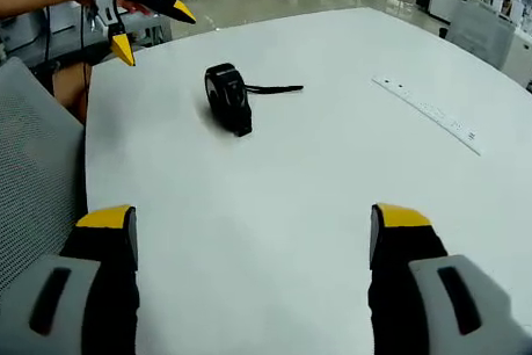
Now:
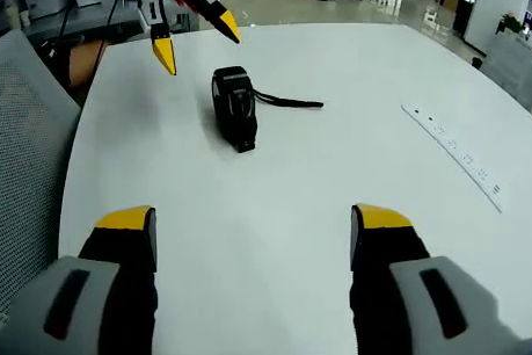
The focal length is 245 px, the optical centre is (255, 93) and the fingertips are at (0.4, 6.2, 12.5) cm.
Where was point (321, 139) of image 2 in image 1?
[307, 116]
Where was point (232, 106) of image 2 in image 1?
[228, 96]
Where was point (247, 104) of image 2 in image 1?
[241, 94]
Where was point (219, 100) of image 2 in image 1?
[215, 94]
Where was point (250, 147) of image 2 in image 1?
[248, 130]
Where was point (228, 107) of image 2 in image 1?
[225, 98]
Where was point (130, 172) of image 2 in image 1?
[139, 172]
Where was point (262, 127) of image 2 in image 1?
[254, 113]
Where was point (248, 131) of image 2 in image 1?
[244, 118]
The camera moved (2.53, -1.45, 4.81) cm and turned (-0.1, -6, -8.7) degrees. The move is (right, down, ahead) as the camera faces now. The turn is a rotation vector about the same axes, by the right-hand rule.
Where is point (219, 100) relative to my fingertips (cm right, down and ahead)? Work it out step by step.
In image 1: (215, 94)
Lens distortion: small
Without the rotation = (215, 94) rotated by (0.1, 6, 8.7) degrees = (241, 90)
Disparity in x = 241 − 219 = 22 px
Pixels from centre = 241 − 255 = -14 px
Depth = (focal length × move right − pixels from centre × move ahead) / disparity = (245 × 2.53 − (-14) × 4.81) / 22 = (619.85 − (-67.34)) / 22 = 687.19 / 22 = 31.2 cm
Right of the camera = (x − centre x) × depth / focal length = (219 − 255) × 31.2 / 245 = -4.6 cm
Down from the camera = (y − centre y) × depth / focal length = (100 − 93) × 31.2 / 245 = 0.9 cm
Offset = (right, down, depth) − fingertips = (-4.6, 0.9, 31.2) − (0.4, 6.2, 12.5) = (-5.0, -5.3, 18.7) cm
Between the fingers? no
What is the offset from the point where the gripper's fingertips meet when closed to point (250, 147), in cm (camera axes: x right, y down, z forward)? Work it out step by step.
In image 1: (248, 130)
Lens distortion: small
Without the rotation = (248, 130) rotated by (0.1, 6, 8.7) degrees = (268, 130)
Disparity in x = 268 − 250 = 18 px
Pixels from centre = 268 − 255 = 13 px
Depth = (focal length × move right − pixels from centre × move ahead) / disparity = (245 × 2.53 − 13 × 4.81) / 18 = (619.85 − 62.53) / 18 = 557.32 / 18 = 31.0 cm
Right of the camera = (x − centre x) × depth / focal length = (250 − 255) × 31.0 / 245 = -0.6 cm
Down from the camera = (y − centre y) × depth / focal length = (147 − 93) × 31.0 / 245 = 6.8 cm
Offset = (right, down, depth) − fingertips = (-0.6, 6.8, 31.0) − (0.4, 6.2, 12.5) = (-1.0, 0.6, 18.5) cm
Between the fingers? no
